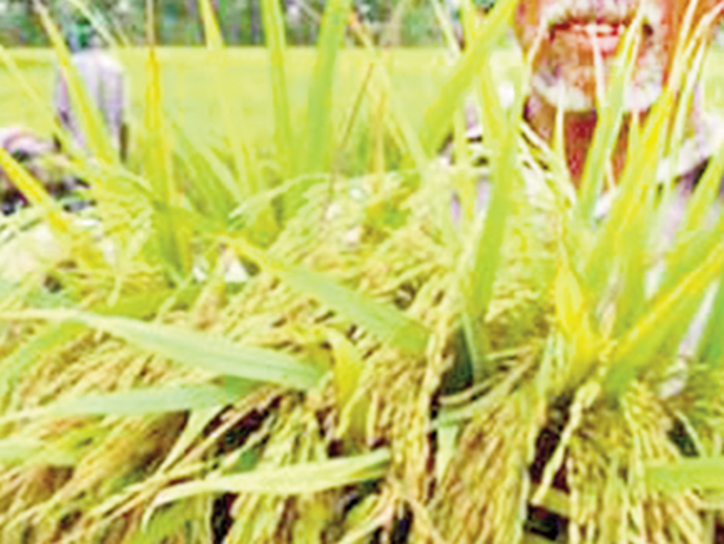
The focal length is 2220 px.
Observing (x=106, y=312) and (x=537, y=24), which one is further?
(x=537, y=24)

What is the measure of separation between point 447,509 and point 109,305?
181mm

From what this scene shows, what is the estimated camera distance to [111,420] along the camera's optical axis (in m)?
0.89

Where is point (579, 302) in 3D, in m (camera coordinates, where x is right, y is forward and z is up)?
(0.08, 0.83, -0.01)

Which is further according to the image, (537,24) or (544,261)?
(537,24)

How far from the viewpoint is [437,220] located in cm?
88

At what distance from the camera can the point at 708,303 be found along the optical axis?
43.3 inches

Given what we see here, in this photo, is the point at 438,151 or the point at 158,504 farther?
the point at 438,151

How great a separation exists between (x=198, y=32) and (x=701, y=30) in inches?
10.0

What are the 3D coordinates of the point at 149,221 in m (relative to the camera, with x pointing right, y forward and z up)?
(-0.09, 0.94, 0.02)

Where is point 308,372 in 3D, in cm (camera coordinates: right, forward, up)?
(-2, 85, -4)

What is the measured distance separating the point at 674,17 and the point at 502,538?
1.39ft

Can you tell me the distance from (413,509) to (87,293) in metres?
0.22

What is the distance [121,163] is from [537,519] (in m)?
0.27

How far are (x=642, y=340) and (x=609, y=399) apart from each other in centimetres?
3

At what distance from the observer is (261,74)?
1040 millimetres

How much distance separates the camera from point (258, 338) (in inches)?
33.7

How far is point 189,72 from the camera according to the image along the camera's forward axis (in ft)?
3.62

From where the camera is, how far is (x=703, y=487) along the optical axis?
2.72 feet

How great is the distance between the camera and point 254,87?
1.10 meters

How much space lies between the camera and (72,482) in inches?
34.1
